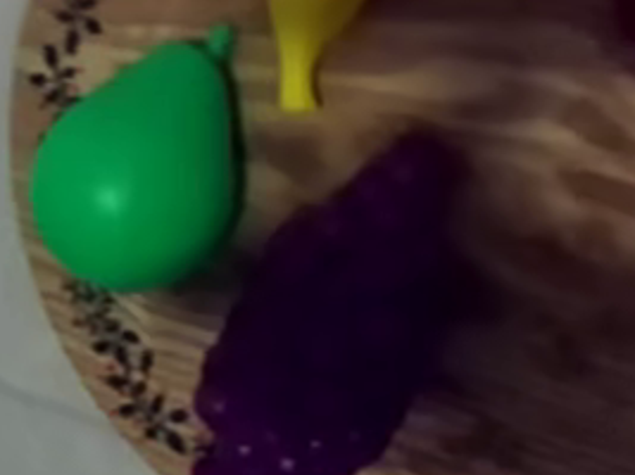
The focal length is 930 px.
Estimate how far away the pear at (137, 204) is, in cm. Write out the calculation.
Physical size ≈ 6.9 cm
Edge pixels: (128, 66), (143, 289)
Apparent size = √((143 - 128)² + (289 - 66)²) = 224 px
Depth = focal length · physical size / apparent size = 930 · 6.9 / 224 = 28.6 cm
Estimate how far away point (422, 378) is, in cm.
28.2
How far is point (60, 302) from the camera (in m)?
0.327
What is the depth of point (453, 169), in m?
0.285
